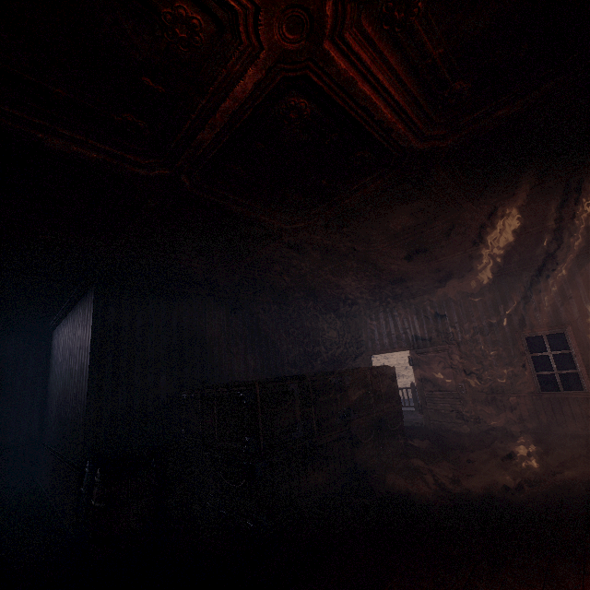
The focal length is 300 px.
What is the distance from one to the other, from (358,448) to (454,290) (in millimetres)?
5387

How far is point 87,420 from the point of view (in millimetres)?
4551

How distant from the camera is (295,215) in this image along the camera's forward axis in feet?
13.1

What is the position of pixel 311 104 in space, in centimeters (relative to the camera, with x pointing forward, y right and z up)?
(237, 13, 153)

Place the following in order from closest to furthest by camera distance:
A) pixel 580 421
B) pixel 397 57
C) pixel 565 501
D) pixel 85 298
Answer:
pixel 397 57, pixel 565 501, pixel 85 298, pixel 580 421

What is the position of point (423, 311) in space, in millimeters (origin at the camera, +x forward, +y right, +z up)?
(8938, 3896, -489)

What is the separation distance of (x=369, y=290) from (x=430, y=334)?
2273 millimetres

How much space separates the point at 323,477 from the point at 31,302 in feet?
22.7

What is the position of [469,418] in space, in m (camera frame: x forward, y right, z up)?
(7.27, 4.30, -3.05)

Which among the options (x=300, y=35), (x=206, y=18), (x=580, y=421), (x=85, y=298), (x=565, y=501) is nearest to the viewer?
(x=206, y=18)

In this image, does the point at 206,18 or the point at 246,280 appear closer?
the point at 206,18

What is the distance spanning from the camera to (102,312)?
5.07m

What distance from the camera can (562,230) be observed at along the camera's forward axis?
18.2ft

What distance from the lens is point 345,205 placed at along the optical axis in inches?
153

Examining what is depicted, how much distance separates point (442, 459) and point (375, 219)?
15.6 feet

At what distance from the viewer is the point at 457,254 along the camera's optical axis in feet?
20.7

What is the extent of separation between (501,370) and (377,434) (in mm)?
3828

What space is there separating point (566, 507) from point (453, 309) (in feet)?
17.8

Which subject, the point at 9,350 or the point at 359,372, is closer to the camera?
the point at 359,372

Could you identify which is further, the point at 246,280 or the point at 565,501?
the point at 246,280

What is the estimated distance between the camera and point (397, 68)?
2.15 m

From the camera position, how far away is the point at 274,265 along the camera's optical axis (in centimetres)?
573

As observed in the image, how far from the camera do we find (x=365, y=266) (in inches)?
253
